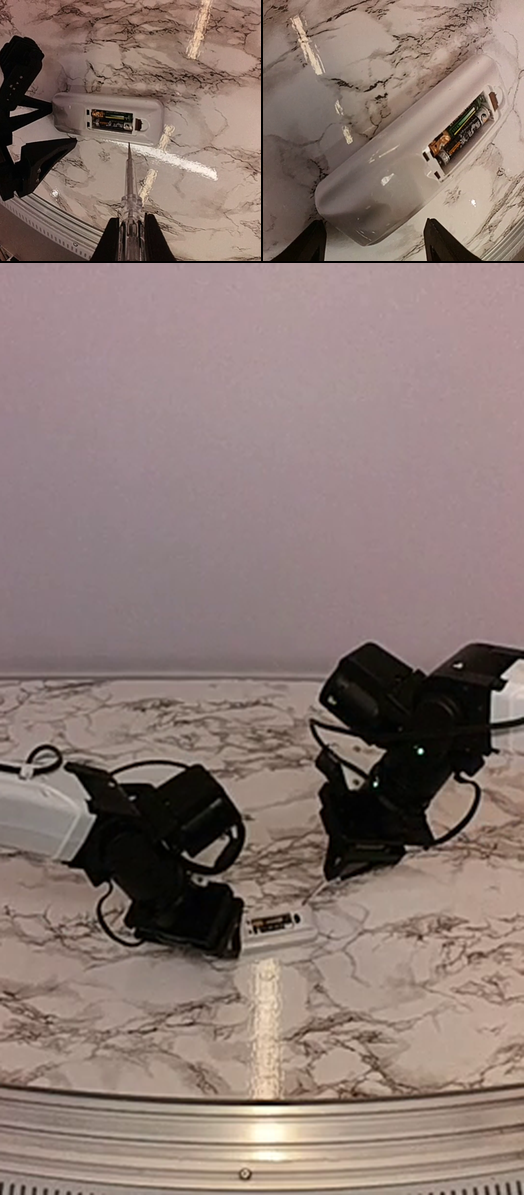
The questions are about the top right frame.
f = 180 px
- tool tip to the batteries @ <464, 133> along axis (centimeters): 1.8
- the batteries @ <464, 133> left/right from fingers (centimeters; positive means left): -4.7
